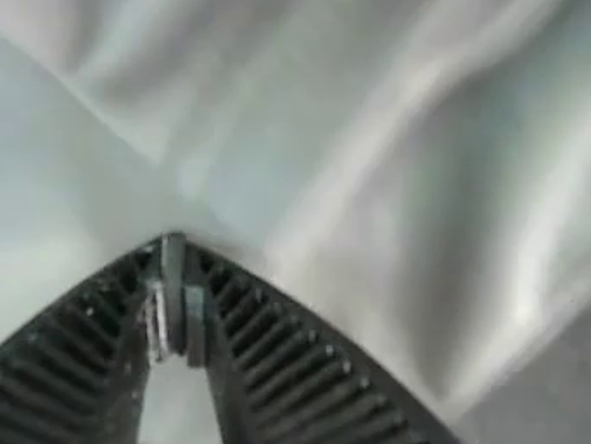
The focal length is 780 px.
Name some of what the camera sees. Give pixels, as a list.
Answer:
- grey shirt (408, 11)

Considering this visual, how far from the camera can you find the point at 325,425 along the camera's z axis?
100 mm

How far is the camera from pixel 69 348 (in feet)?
0.369

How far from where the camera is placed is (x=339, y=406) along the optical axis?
103 millimetres

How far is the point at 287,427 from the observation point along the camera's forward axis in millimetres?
100

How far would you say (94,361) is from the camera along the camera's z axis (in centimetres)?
10.9

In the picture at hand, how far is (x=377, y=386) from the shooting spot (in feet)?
0.345
